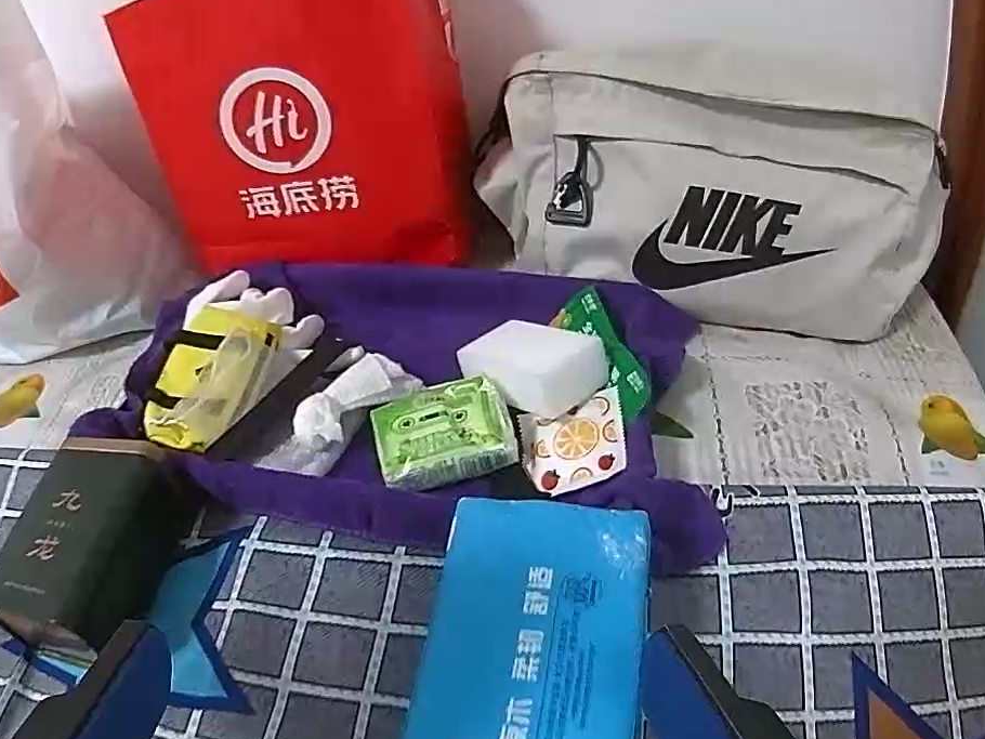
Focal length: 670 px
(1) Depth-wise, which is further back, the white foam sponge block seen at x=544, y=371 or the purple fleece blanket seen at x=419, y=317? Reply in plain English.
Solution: The purple fleece blanket, by depth.
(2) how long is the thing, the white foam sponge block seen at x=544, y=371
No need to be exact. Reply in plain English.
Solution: Around 9 cm long.
